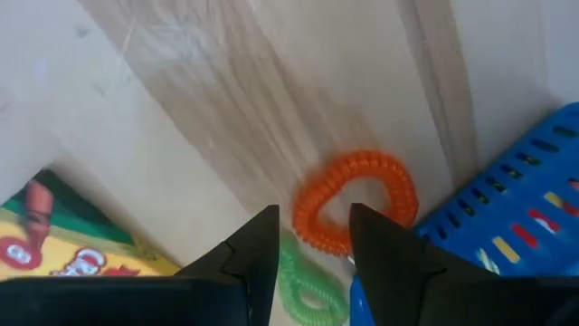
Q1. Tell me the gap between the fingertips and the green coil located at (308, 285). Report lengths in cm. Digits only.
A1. 6.3

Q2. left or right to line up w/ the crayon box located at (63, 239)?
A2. left

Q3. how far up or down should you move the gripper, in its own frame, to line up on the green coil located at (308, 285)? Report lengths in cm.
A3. down 5.7

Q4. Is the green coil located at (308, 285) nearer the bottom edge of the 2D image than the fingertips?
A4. yes

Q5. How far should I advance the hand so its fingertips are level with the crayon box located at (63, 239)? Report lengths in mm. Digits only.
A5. 8

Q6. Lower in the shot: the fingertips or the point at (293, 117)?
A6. the fingertips

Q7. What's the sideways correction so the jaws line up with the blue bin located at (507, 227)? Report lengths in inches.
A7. right 2.5

